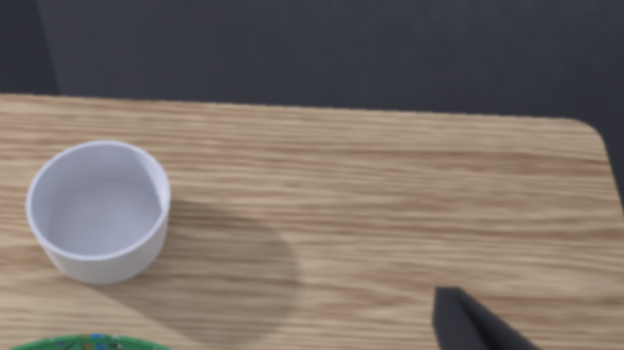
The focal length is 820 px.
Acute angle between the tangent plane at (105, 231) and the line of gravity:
90°
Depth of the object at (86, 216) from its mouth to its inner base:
1.1 inches
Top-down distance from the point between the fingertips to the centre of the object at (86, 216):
6.5 inches
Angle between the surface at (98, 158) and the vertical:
7°
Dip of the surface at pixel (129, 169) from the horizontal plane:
83°
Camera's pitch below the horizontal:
55°
